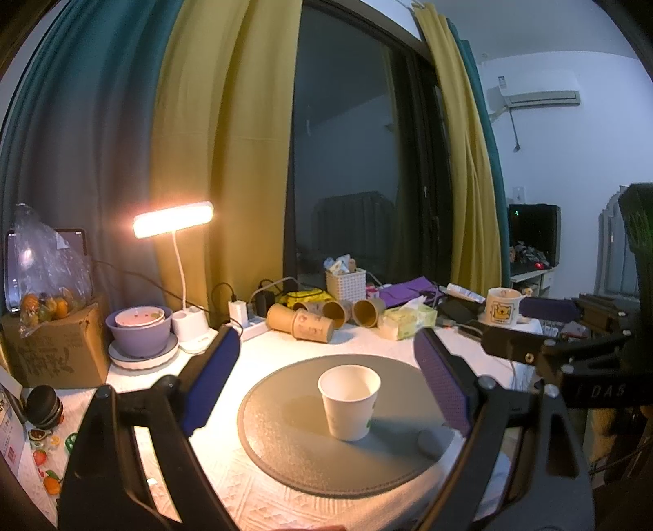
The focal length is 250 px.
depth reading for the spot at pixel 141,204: 428 millimetres
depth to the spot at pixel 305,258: 889 millimetres
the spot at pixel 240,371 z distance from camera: 425 millimetres
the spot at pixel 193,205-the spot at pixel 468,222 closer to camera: the spot at pixel 193,205
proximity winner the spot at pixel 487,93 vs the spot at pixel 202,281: the spot at pixel 202,281
